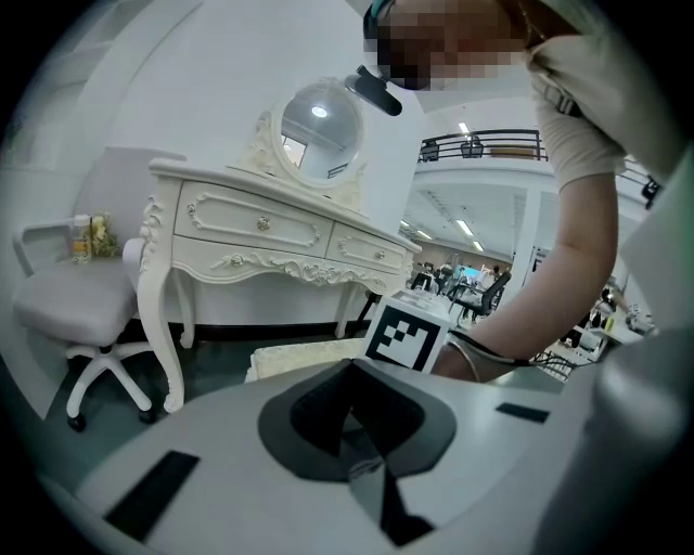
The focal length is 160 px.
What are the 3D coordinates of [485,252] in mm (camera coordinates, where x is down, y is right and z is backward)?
(-937, 5145, -4955)

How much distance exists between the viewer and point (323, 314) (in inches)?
43.31

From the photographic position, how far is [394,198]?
109.3 centimetres

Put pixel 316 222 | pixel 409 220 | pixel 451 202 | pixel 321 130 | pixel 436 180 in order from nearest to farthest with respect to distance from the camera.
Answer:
pixel 316 222 → pixel 321 130 → pixel 436 180 → pixel 451 202 → pixel 409 220

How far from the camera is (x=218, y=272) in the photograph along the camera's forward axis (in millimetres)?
318

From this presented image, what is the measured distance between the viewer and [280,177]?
0.65 m

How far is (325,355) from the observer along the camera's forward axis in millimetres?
336

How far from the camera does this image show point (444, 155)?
2.63 m

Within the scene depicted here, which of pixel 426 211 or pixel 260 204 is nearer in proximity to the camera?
pixel 260 204

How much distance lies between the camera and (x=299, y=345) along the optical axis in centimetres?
34.6

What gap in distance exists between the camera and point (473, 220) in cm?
367.9

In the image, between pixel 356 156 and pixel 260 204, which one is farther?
pixel 356 156

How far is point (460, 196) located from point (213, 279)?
13.373ft

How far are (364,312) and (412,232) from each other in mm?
5296

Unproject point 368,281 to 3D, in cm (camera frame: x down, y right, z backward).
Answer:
(1.5, 8.2, -61.1)

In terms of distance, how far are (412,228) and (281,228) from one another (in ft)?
18.95

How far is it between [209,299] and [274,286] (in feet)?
1.13

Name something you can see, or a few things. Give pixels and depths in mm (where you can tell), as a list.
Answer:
- pale swivel chair (75, 309)
- white carved dressing table (270, 233): 373 mm
- round mirror (317, 141)
- seat (305, 356): 314 mm
